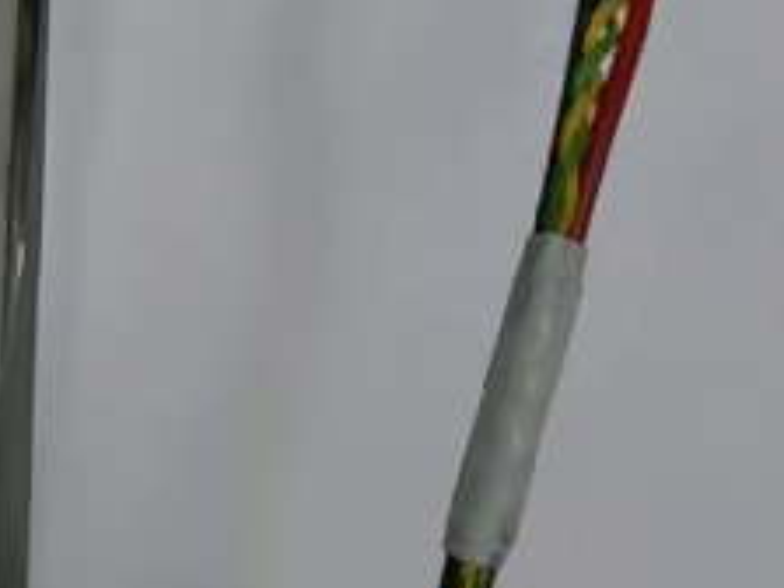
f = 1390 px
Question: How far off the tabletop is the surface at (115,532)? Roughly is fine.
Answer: 0 millimetres

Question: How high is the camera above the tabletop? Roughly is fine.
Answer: 230 millimetres

